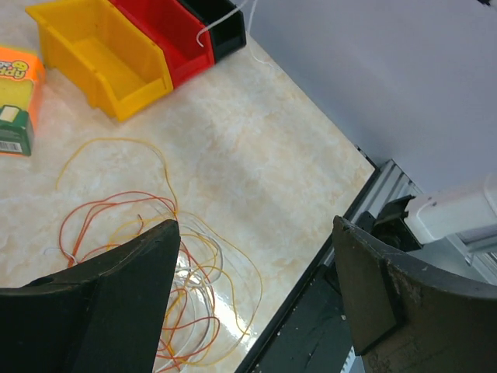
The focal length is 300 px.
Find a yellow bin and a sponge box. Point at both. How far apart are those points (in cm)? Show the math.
Yellow bin: pixel (88, 40), depth ≈ 51.5 cm
Sponge box: pixel (21, 67), depth ≈ 37.6 cm
Gap across the image ≈ 10.2 cm
Depth gap = 51.5 - 37.6 = 13.9 cm
Straight-line distance = √(gap across the image² + depth gap²) = √(10.2² + 13.9²) = 17.2 cm
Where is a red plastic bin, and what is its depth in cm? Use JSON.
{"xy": [163, 19], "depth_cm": 57.8}
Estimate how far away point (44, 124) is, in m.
0.426
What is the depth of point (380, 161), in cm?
79.5
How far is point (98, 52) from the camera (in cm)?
51.5
